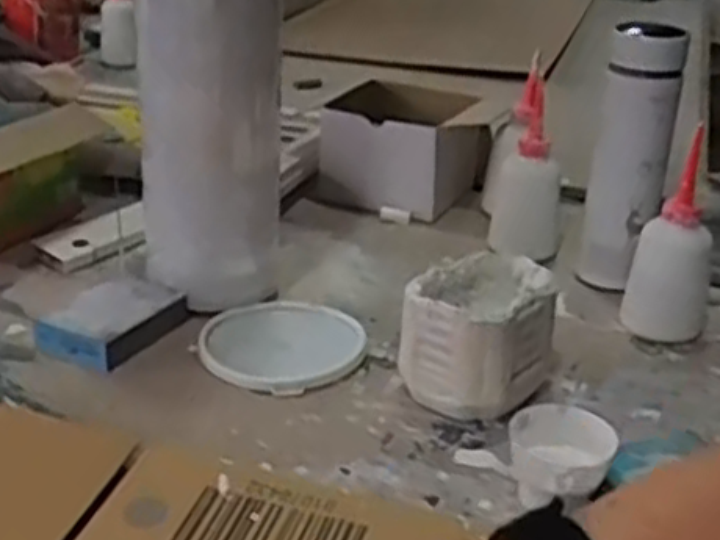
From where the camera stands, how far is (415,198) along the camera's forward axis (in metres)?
1.01

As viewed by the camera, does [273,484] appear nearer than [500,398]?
Yes

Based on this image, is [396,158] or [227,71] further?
[396,158]

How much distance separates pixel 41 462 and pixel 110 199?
45.5 centimetres

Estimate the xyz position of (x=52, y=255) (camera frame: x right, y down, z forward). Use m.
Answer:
(-0.267, -0.012, 0.888)

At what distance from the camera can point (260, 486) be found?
0.60 meters

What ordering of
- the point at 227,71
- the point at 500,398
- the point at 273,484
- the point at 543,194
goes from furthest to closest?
1. the point at 543,194
2. the point at 227,71
3. the point at 500,398
4. the point at 273,484

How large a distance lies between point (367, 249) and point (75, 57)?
0.77 metres

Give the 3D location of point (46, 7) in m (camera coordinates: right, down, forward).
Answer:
(-0.437, -0.366, 1.431)

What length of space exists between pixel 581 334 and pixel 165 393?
33.6cm

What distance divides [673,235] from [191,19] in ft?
1.32

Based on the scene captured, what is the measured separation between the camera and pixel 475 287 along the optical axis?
0.75m

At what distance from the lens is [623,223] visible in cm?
85.8

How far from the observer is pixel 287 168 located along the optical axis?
108.9cm

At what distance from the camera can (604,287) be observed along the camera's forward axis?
0.90 metres

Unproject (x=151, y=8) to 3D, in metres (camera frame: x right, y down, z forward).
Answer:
(-0.150, -0.187, 0.735)

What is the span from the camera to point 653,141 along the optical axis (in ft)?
2.73

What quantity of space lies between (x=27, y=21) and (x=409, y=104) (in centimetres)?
65.9

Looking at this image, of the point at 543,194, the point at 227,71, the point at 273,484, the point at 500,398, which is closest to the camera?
the point at 273,484

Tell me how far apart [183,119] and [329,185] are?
29.1 cm

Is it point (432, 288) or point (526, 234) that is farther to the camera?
point (526, 234)

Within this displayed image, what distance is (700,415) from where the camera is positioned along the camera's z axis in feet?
2.38

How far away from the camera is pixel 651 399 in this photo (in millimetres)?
749
